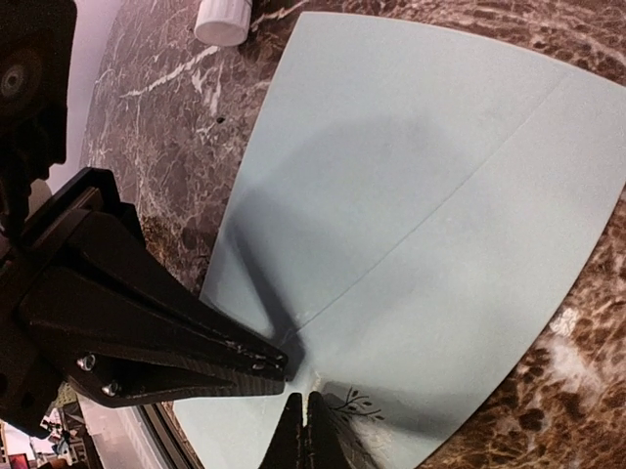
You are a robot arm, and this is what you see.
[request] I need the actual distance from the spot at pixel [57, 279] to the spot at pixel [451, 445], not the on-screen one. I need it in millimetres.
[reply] 114mm
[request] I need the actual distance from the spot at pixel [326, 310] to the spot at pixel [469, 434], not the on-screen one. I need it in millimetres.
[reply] 52mm
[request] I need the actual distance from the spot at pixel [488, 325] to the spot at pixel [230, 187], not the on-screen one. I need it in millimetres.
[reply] 106mm
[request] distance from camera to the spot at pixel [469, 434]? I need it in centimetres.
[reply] 6.3cm
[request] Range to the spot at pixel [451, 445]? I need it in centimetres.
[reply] 6.6cm
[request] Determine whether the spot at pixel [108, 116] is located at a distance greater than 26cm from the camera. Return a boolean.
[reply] True
